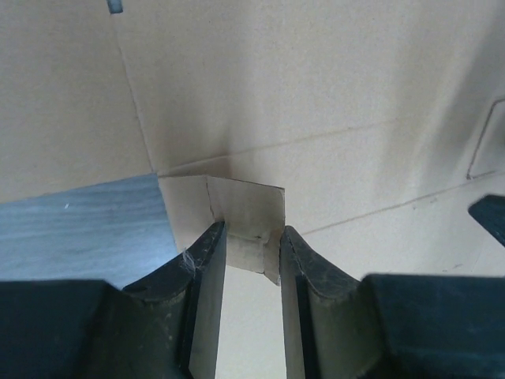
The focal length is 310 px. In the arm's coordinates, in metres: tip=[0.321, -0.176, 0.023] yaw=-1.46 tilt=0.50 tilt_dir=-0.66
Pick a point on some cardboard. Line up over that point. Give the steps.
Cardboard: at (200, 200)
Going straight down, the gripper lands at: (248, 226)
Offset right in the picture ≈ -0.019 m
Offset up in the picture ≈ 0.009 m
Picture right, in the arm's axes = (cos(yaw), sin(yaw)) = (cos(-1.46), sin(-1.46)) = (0.111, -0.994)
Picture up, in the arm's axes = (-sin(yaw), cos(yaw)) = (0.994, 0.111)
Move = offset right · picture right + offset up · picture up = -0.019 · (0.111, -0.994) + 0.009 · (0.994, 0.111) = (0.007, 0.020) m
Goal = tip + move = (0.321, -0.176) + (0.007, 0.020) = (0.328, -0.156) m
Length of the move = √(0.007² + 0.020²) = 0.021 m
Already lined up (within 0.02 m)? 0.021 ≥ 0.02, so no
